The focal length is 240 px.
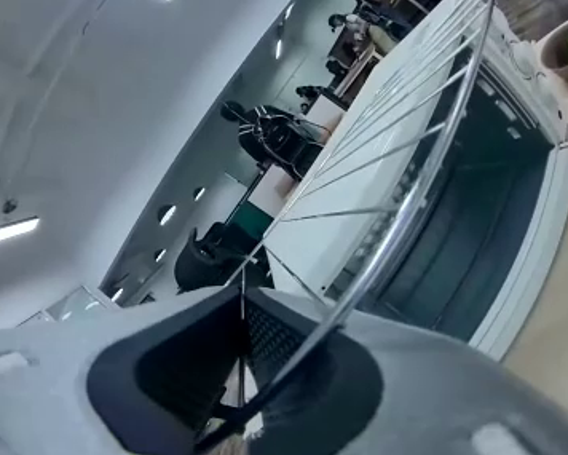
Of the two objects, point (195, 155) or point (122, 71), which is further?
point (195, 155)

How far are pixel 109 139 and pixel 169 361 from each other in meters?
3.908

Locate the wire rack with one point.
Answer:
[410,120]

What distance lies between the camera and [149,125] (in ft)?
9.397

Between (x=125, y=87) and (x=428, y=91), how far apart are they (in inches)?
149.18

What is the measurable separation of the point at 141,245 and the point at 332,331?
5.290 m

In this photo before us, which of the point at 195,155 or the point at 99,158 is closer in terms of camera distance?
the point at 99,158

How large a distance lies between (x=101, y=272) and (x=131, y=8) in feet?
13.343

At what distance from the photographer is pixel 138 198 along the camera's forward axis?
3.159 m

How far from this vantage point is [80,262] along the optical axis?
3.354 metres

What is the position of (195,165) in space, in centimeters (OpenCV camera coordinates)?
(-160.5, -109.9, 405.2)

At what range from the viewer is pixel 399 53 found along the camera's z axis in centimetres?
29.8

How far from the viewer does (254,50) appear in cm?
281.7

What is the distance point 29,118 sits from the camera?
1710mm

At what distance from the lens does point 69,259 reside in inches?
130.56

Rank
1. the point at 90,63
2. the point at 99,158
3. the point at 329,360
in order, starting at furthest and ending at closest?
the point at 99,158 > the point at 90,63 > the point at 329,360

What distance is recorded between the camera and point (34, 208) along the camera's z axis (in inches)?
98.89

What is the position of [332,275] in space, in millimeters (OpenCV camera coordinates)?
(39, 39, 198)
